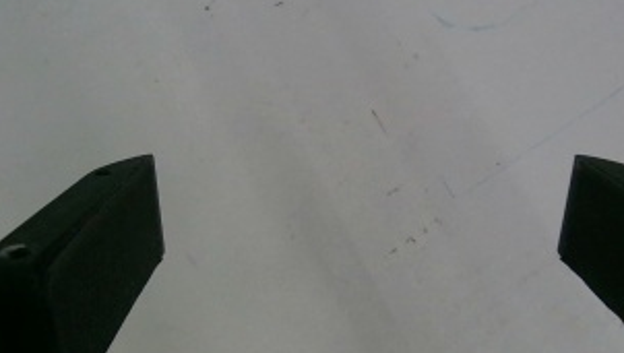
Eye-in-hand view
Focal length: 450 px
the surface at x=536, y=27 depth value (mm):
260
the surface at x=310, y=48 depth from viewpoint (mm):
253
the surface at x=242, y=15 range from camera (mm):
254
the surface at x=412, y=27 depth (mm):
257
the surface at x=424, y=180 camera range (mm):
245
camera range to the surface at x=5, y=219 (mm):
234
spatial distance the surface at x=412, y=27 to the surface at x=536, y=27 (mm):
76
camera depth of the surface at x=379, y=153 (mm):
246
